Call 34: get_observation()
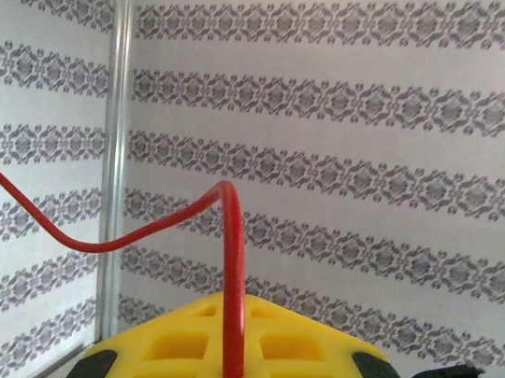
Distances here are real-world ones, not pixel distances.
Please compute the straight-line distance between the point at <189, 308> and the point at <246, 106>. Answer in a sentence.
The actual distance between the point at <189, 308> and the point at <246, 106> is close to 66.6 cm.
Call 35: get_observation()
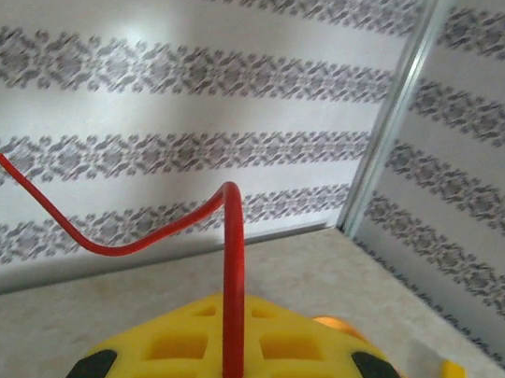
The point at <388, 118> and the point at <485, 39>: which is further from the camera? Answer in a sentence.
Of the two, the point at <388, 118> and the point at <485, 39>, the farther is the point at <388, 118>.
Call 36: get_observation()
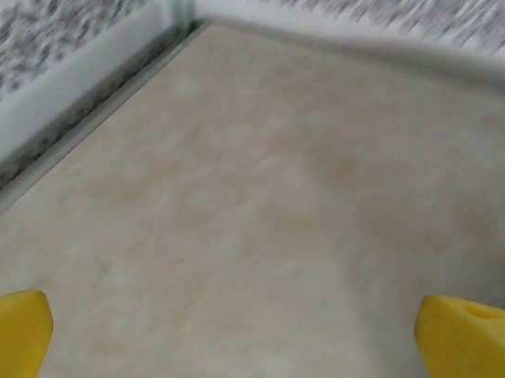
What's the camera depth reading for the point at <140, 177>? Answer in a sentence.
The point at <140, 177> sits 32.2 cm from the camera.
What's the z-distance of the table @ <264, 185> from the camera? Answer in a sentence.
The table @ <264, 185> is at a depth of 32.3 cm.
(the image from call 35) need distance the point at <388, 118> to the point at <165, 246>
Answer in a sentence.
The 3D distance between the point at <388, 118> and the point at <165, 246> comes to 53.0 cm.
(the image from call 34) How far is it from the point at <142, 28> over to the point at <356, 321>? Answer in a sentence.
Going straight from the point at <142, 28> to the point at <356, 321> covers 74.0 cm.
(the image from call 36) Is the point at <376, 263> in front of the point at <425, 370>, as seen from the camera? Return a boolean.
false
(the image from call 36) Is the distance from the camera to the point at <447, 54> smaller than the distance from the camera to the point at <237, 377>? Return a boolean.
false
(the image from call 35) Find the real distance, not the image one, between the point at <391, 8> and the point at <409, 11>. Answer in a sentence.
From the point at <391, 8> to the point at <409, 11> it is 5.0 cm.
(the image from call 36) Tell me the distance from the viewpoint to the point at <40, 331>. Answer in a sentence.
In camera coordinates, the point at <40, 331> has a depth of 8.9 cm.
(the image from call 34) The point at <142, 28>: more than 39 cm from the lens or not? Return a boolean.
true
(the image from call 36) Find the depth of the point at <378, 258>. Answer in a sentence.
Seen from the camera, the point at <378, 258> lies at a depth of 28.3 cm.
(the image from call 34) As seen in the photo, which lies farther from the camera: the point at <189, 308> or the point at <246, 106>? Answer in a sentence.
Between the point at <246, 106> and the point at <189, 308>, the one that lies farther from the camera is the point at <246, 106>.
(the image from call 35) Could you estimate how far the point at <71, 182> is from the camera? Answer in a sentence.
Along the camera's viewing axis, the point at <71, 182> is 51.8 cm out.
